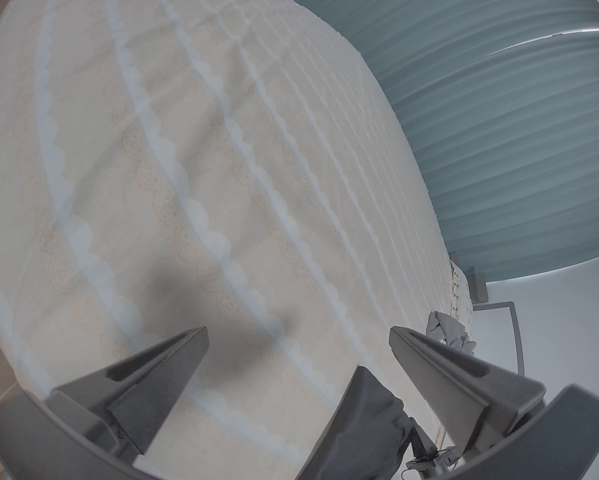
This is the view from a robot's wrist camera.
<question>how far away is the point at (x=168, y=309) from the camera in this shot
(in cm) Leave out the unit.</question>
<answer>10.9</answer>
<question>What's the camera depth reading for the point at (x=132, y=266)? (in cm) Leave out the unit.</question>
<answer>9.8</answer>
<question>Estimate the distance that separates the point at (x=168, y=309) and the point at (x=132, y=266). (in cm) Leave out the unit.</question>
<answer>3.5</answer>
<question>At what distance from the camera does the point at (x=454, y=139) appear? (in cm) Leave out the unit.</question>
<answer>104.4</answer>
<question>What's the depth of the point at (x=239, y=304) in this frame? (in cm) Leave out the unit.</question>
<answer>14.6</answer>
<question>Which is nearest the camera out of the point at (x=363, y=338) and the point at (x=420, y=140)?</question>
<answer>point at (x=363, y=338)</answer>
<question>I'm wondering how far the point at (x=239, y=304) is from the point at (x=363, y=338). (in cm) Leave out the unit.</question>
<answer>19.3</answer>
